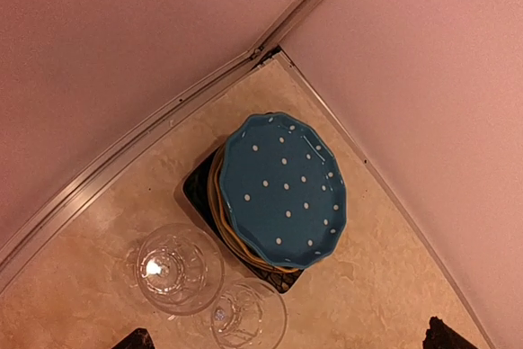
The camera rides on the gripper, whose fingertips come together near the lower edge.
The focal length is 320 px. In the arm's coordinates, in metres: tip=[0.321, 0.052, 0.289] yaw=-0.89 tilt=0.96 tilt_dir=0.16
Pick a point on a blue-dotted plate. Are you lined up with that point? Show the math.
Blue-dotted plate: at (282, 189)
Going straight down, the gripper lands at: (142, 307)
Error right in the image ~ 0.150 m
Error up in the image ~ 0.147 m
Image right, in the arm's axes = (cos(yaw), sin(yaw)) = (cos(-0.89), sin(-0.89)) = (0.629, -0.777)
Image up, in the arm's axes = (-sin(yaw), cos(yaw)) = (0.777, 0.629)
Move = error right * image right + error up * image up = 0.150 * (0.629, -0.777) + 0.147 * (0.777, 0.629) = (0.209, -0.024) m
Goal = tip + move = (0.321, 0.052) + (0.209, -0.024) = (0.530, 0.028) m
Length of the move = sqrt(0.209**2 + (-0.024)**2) = 0.210 m
Lined up (within 0.02 m)? 0.210 >= 0.02, so no
